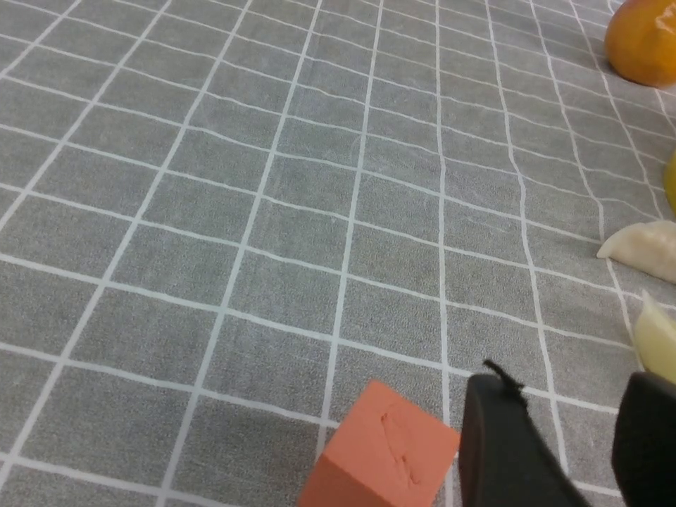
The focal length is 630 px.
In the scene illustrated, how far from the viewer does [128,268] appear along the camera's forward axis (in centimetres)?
25.8

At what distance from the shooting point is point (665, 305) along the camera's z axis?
341mm

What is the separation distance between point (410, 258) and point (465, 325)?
0.044m

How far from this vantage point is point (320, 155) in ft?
1.155

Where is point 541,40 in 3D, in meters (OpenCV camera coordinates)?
(0.175, -0.184, 0.558)

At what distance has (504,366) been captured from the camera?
0.922 ft

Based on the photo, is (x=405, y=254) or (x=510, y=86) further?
(x=510, y=86)

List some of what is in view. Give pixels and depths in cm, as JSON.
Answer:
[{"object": "orange cube", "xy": [382, 458], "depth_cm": 19.3}]

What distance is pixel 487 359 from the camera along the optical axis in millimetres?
280

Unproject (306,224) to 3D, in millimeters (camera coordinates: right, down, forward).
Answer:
(-15, -14, 310)

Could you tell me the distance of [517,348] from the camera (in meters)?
0.290

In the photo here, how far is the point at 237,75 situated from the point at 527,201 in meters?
0.188

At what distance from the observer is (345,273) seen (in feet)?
0.965

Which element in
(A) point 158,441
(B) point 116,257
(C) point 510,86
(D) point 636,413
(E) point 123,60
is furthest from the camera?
(C) point 510,86

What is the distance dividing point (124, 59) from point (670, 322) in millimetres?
321

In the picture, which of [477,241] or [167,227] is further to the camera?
[477,241]

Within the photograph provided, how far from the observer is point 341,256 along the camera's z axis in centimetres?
30.1

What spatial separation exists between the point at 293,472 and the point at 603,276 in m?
0.212
